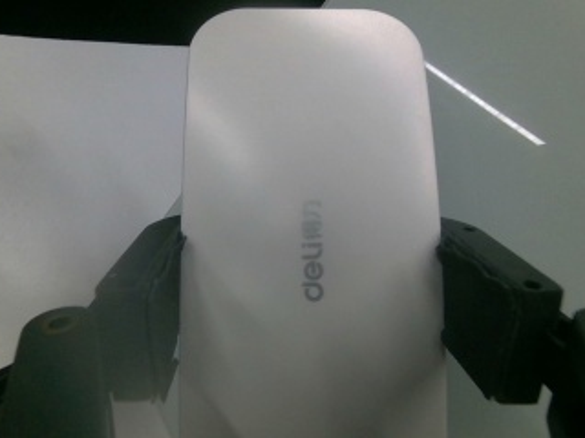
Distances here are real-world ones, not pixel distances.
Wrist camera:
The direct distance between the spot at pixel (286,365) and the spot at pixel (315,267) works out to 2.1 centimetres.
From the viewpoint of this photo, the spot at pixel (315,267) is 8.5 centimetres away.
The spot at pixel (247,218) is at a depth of 8.7 centimetres.
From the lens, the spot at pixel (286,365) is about 8.2 centimetres away.
